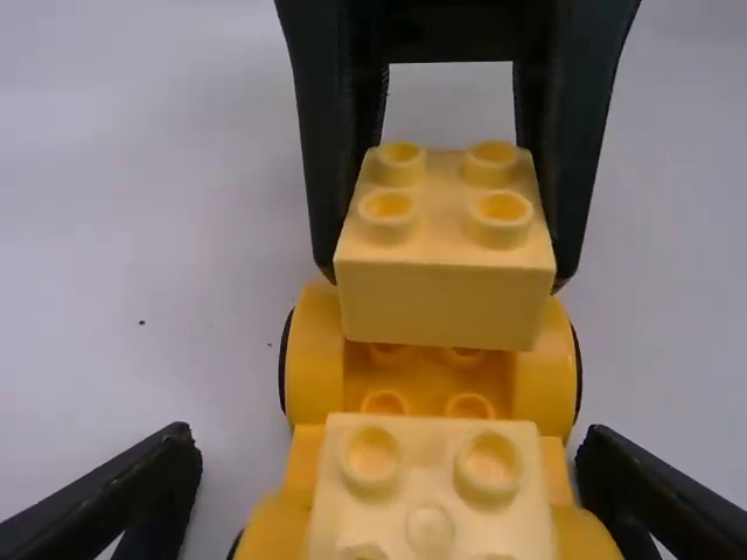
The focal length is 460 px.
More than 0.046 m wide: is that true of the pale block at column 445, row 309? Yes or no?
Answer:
No.
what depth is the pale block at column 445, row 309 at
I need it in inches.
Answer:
2.9 in from the camera.
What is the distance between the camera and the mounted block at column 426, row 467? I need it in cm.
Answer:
Depth: 6.5 cm.
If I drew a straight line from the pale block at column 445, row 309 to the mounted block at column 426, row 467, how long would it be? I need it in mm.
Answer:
That's roughly 24 mm.
